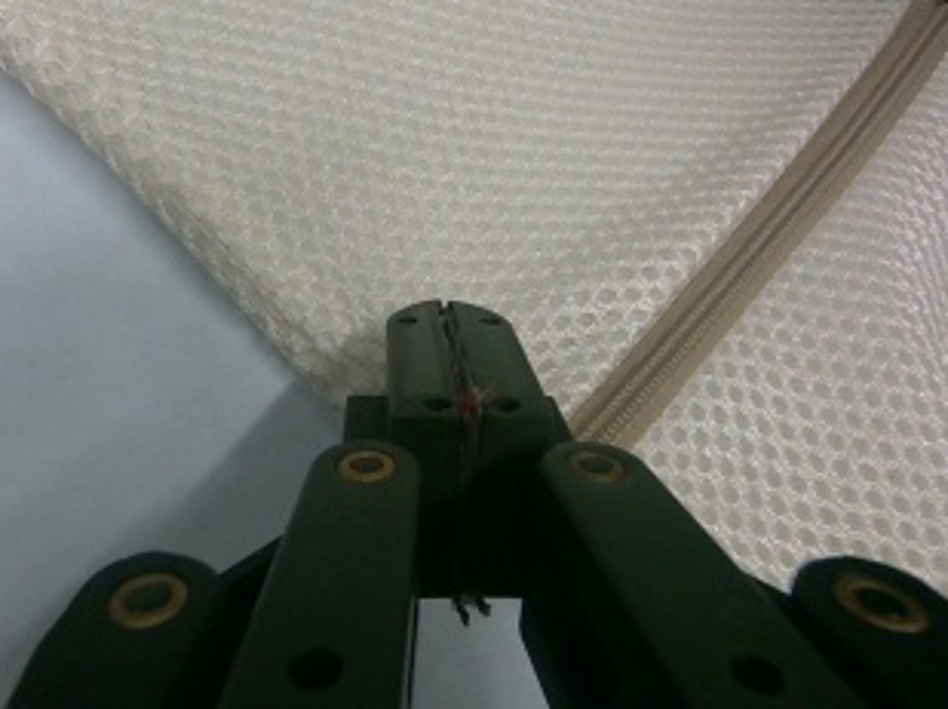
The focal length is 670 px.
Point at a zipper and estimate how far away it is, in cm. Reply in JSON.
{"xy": [618, 412], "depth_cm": 10.6}
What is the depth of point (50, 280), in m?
0.109
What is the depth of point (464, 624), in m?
0.097
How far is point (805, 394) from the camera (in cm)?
12.1
